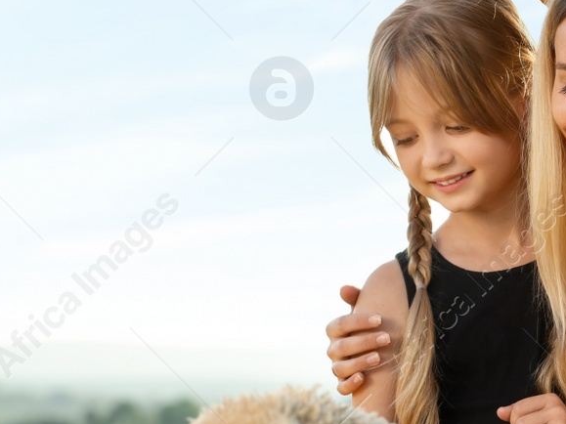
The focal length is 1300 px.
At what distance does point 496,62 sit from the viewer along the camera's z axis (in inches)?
150

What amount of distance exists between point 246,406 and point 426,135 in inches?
62.1

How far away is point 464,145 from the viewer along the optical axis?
3.71 meters

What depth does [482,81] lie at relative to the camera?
375cm

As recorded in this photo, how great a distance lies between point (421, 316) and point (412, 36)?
2.65 ft

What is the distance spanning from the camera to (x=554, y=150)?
3543mm

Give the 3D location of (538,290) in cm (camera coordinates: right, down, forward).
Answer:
(71, 22, 360)

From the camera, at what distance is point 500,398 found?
352 centimetres

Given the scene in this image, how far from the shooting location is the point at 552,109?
3562mm

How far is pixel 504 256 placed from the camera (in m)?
3.75

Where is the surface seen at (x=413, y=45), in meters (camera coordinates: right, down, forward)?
(0.37, -0.48, 3.74)

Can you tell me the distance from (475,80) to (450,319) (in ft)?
2.28

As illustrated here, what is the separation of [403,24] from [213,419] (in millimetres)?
1842

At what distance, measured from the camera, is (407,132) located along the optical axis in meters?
3.81

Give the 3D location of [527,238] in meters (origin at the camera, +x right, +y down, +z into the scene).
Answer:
(0.71, 0.08, 3.77)

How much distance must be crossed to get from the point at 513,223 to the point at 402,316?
1.42ft

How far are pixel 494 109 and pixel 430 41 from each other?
0.90 feet

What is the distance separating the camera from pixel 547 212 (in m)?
3.51
